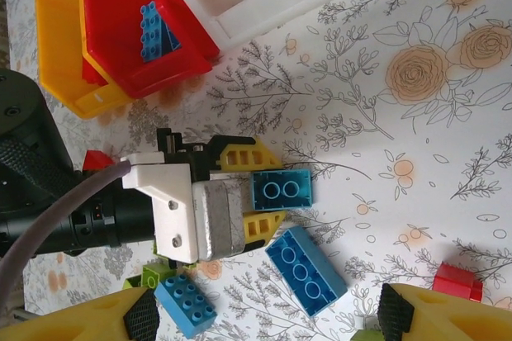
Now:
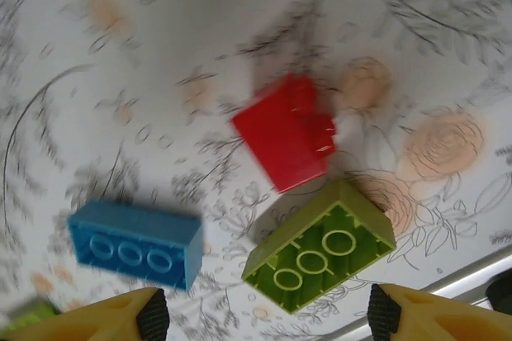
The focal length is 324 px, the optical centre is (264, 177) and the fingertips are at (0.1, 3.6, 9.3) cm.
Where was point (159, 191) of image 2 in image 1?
[340, 255]
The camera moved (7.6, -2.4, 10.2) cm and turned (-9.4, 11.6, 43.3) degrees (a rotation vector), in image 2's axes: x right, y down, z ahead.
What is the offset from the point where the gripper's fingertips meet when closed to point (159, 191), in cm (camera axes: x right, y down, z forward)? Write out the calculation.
Match in image 1: (340, 255)
Lens distortion: small
Without the rotation = (340, 255) rotated by (9.4, -11.6, -43.3) degrees = (290, 157)
Shift in x = 290 - 159 = 131 px
Pixels from centre = 290 - 264 = 26 px
Depth = (focal length * move right - pixels from centre * move ahead) / shift = (324 * 7.6 - 26 * 10.2) / 131 = (2462.4 - 265.2) / 131 = 2197.2 / 131 = 16.8 cm
Right of the camera = (x - centre x) * depth / focal length = (159 - 264) * 16.8 / 324 = -5.4 cm
Down from the camera = (y - centre y) * depth / focal length = (191 - 177) * 16.8 / 324 = 0.7 cm
From the fingertips = (right, down, depth) - fingertips = (-5.4, 0.7, 16.8) - (0.1, 3.6, 9.3) = (-5.5, -2.9, 7.5) cm
Would the fingertips close on that exact spot? no
